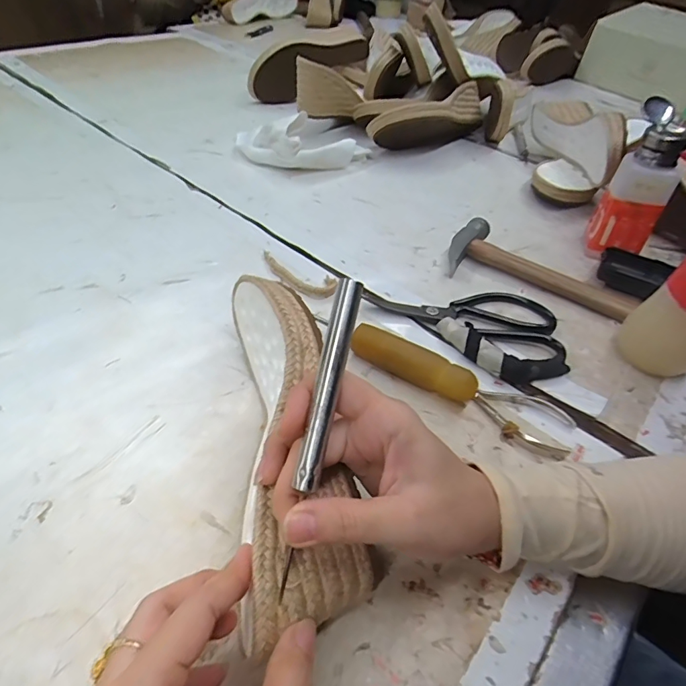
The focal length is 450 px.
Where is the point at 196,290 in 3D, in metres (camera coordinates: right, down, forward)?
(-0.137, -0.049, 0.426)

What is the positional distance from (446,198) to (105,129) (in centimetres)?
50.1

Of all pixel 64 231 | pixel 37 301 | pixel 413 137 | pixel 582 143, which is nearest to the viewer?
pixel 37 301

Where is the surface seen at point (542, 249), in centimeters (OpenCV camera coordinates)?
(23.7, -11.1, 54.0)

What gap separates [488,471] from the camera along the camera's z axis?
0.786 ft

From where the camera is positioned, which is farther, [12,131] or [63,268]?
[12,131]

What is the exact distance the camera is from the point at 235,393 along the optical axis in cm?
34.3

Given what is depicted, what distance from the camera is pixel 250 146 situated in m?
0.630

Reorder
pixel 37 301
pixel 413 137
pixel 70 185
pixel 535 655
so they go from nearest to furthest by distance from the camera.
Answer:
1. pixel 535 655
2. pixel 37 301
3. pixel 70 185
4. pixel 413 137

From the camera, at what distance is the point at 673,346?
1.243 ft

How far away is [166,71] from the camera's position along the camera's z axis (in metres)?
0.847

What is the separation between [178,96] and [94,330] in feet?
1.904

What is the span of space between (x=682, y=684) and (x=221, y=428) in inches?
17.16

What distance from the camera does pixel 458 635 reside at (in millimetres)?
244

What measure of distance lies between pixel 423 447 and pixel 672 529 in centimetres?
15.4

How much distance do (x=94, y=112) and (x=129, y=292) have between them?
1.520 ft

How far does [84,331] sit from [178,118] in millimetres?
491

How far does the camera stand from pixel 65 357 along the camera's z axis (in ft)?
1.156

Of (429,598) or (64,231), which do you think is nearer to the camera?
(429,598)

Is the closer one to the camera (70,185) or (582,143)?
(70,185)

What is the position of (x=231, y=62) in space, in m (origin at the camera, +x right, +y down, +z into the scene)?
(-0.233, -0.586, 0.948)

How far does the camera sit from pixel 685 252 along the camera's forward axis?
0.546m

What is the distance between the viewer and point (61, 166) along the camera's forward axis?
22.36 inches
